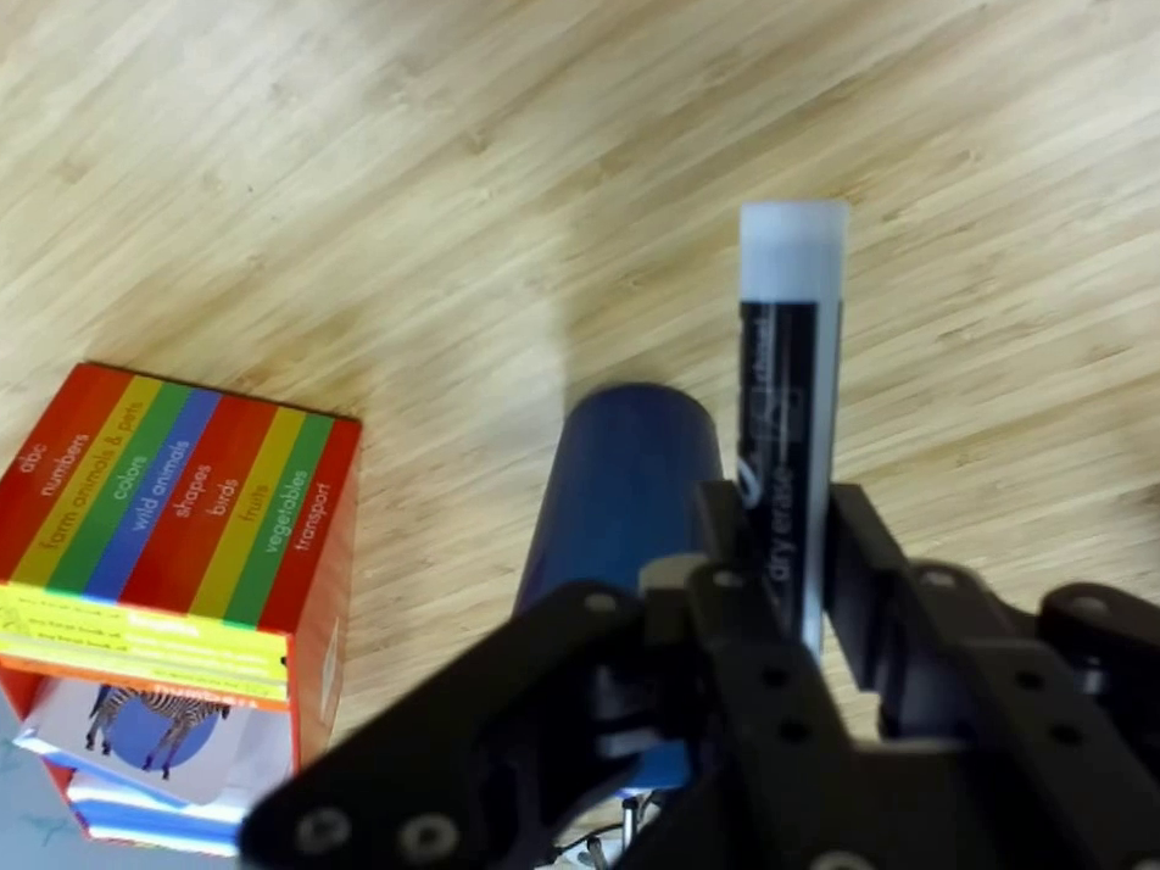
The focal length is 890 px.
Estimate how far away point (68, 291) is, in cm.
31.7
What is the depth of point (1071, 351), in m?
0.31
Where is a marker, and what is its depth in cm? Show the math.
Position in the image: (790, 232)
Opposite edges: (738, 424), (834, 429)
Size in pixels = √((834 - 738)² + (429 - 424)²) = 96 px
Actual size ≈ 1.6 cm
Depth = focal length · actual size / size in pixels = 890 · 1.6 / 96 = 14.8 cm
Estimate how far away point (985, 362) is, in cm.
31.9
